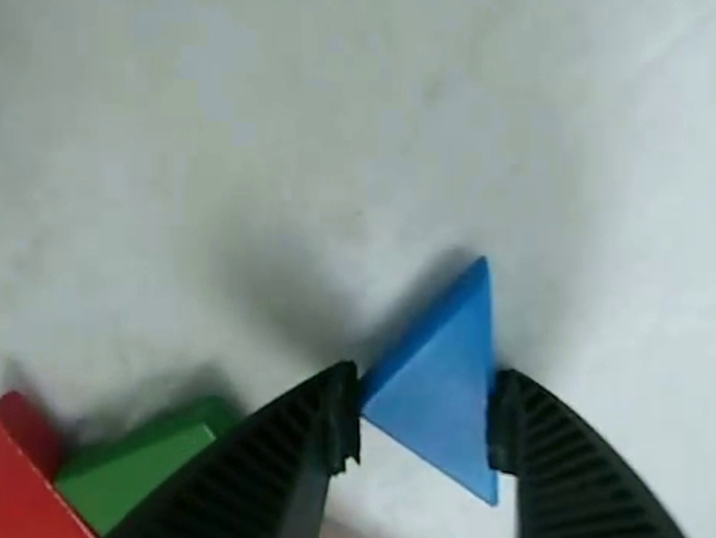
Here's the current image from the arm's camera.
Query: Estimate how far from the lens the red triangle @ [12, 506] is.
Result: about 135 mm
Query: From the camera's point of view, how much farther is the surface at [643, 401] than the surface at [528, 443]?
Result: about 26 mm
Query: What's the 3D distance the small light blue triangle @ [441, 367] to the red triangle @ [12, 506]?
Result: about 87 mm
